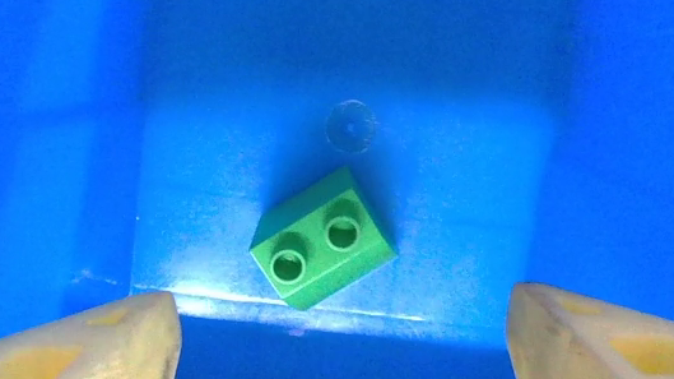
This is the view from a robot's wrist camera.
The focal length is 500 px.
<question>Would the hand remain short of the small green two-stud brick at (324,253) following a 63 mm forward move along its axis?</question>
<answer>No.</answer>
